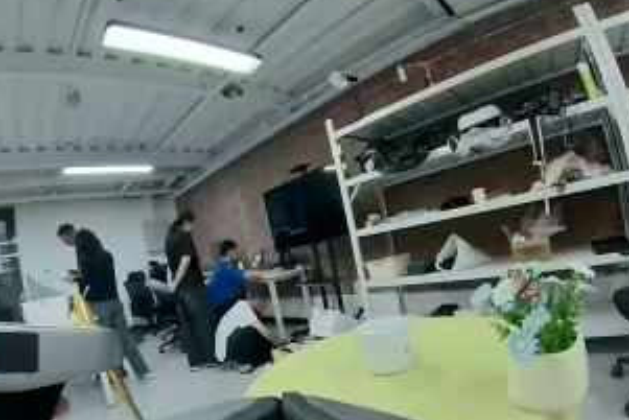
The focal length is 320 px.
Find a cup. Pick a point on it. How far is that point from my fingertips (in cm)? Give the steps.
Where the fingertips would meet: pixel (258, 388), depth ≈ 10.7 cm
Cup: pixel (387, 345), depth ≈ 58.2 cm
Ahead = object depth - fingertip depth = 58.2 - 10.7 = 47.5 cm
Right of the fingertips ≈ 21.9 cm
Down from the fingertips ≈ 15.4 cm
Distance = √(ahead² + right² + down²) = √(47.5² + 21.9² + 15.4²) = 54.5 cm
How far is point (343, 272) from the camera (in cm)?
366.5
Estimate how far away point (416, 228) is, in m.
2.96
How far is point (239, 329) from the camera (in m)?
2.95
